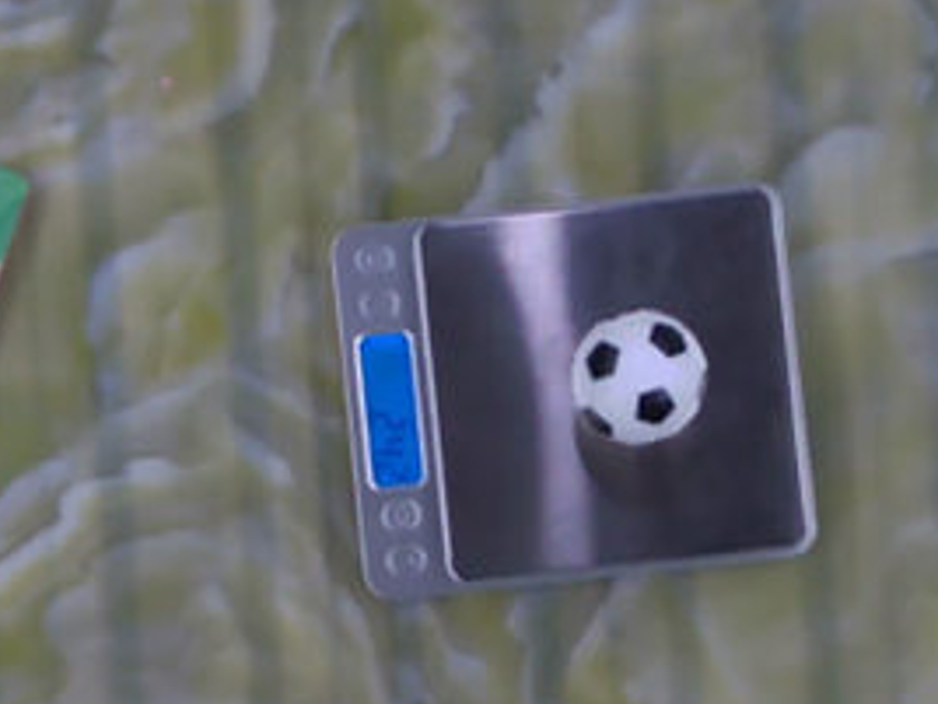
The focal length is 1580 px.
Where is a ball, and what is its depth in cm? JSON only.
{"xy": [638, 355], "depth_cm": 41.3}
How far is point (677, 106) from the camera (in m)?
0.466
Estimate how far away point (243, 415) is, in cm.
46.3
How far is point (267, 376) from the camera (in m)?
0.463
